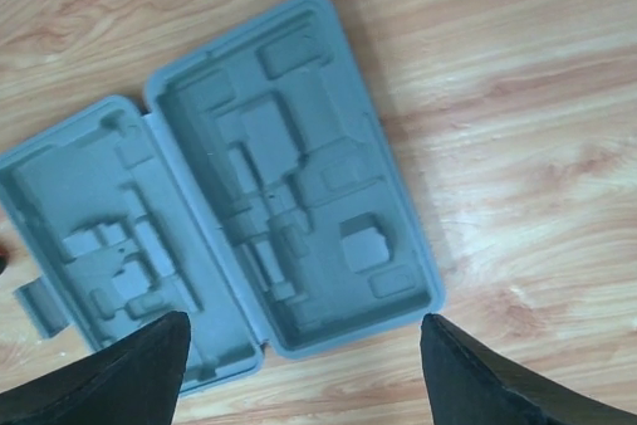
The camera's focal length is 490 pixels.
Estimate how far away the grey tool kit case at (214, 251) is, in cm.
32.1
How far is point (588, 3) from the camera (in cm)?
26.6
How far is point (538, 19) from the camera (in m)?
0.272
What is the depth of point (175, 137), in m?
0.303
